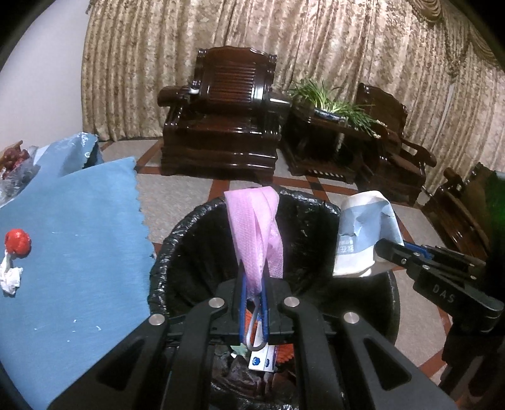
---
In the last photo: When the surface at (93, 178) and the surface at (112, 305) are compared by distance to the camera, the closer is the surface at (112, 305).
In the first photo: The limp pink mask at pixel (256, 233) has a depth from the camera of 118 mm.
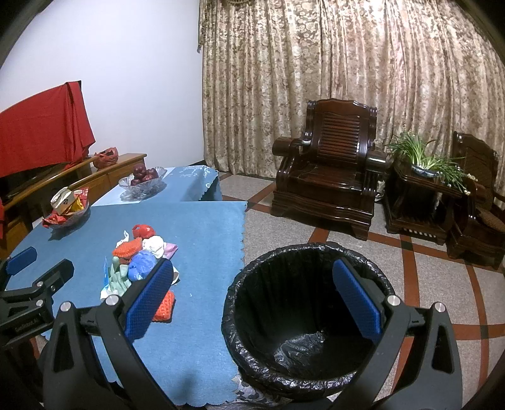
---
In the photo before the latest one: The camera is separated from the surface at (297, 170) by 1473 mm.
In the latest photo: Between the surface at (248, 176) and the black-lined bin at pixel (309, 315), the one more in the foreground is the black-lined bin at pixel (309, 315).
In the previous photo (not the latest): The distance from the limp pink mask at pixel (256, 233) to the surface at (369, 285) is 262 mm.
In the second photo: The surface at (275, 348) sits 441 mm from the camera.
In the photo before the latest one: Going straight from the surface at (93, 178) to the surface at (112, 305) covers 326 mm.
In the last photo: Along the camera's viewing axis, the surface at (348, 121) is 1524 mm out.
